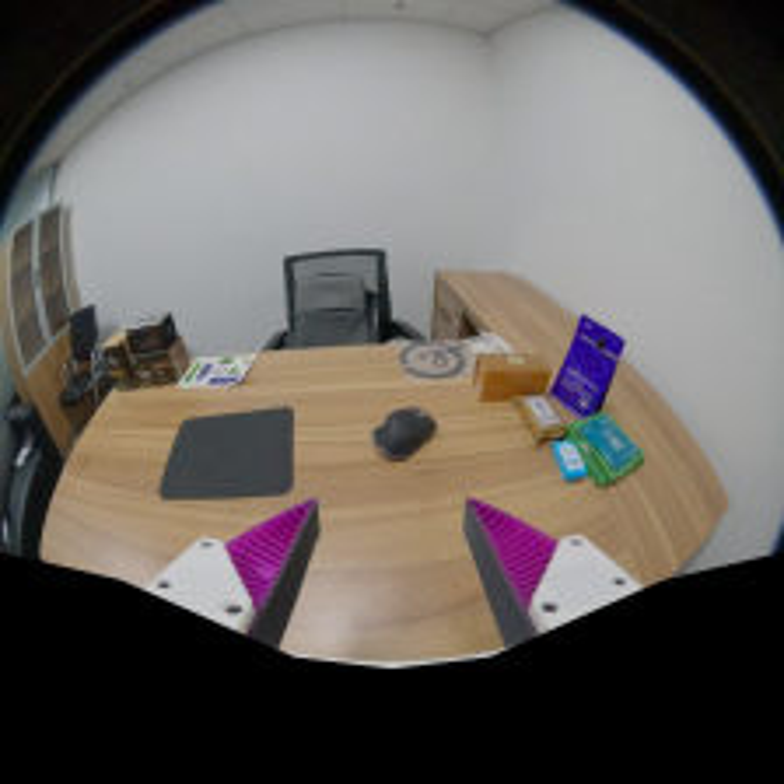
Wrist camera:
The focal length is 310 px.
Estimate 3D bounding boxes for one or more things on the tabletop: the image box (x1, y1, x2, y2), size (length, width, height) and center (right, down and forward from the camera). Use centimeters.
1. small blue packet: [553, 441, 588, 480], [7.6, 4.6, 2.3], [30.7, 12.1, 45.7] cm
2. black computer mouse: [374, 406, 438, 458], [10.9, 7.0, 4.5], [2.5, 6.9, 50.3] cm

